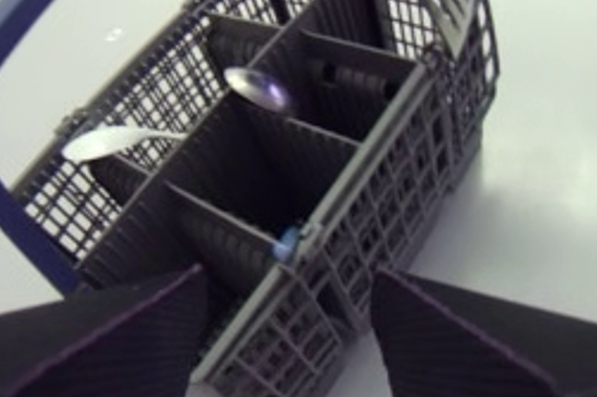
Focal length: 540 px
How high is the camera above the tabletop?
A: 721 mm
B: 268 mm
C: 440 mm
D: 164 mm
B
